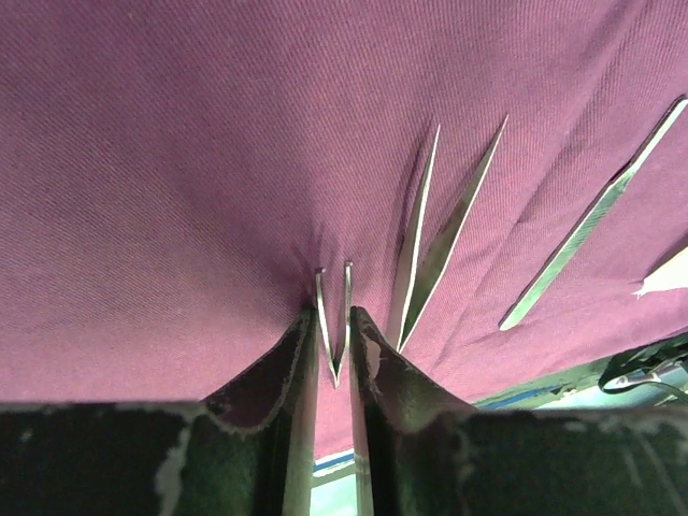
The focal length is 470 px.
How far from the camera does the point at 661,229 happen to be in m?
0.193

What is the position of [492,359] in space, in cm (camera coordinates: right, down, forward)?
(8.2, 5.6, 25.7)

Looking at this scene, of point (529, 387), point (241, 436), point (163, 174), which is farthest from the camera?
point (529, 387)

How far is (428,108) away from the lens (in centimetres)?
9.8

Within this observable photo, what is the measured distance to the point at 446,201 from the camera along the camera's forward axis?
12.6 centimetres

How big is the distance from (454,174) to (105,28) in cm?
8.2

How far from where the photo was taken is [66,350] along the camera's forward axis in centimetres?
12.0

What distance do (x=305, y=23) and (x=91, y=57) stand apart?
0.033 meters

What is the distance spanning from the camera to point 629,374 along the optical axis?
0.387 meters

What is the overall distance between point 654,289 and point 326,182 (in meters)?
0.224

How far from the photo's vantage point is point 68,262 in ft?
0.319

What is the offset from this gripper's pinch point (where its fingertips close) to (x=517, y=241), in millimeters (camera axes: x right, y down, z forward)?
(63, -25, 9)

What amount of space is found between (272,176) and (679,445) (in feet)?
0.268

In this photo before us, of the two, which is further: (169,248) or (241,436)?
(169,248)

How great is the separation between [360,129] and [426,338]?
0.398 ft

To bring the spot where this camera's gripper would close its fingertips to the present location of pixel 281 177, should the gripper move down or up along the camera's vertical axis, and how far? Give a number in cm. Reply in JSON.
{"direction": "up", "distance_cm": 3.6}

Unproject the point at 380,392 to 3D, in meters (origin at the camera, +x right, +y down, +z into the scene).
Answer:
(0.006, 0.023, 0.081)

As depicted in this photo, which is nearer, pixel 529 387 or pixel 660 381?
pixel 529 387

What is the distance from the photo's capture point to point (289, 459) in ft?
0.212

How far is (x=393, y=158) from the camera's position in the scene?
0.106 m

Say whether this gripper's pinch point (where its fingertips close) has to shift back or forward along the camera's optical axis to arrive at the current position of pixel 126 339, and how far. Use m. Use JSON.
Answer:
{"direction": "back", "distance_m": 0.024}

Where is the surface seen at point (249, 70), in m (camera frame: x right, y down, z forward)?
(-0.016, -0.032, 0.078)

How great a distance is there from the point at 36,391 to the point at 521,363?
251 millimetres

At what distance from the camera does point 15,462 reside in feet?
0.101

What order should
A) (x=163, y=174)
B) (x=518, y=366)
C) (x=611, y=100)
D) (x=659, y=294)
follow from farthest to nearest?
(x=518, y=366) > (x=659, y=294) > (x=611, y=100) > (x=163, y=174)

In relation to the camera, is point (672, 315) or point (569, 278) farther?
point (672, 315)

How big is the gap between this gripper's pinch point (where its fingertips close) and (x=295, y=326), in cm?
2.7
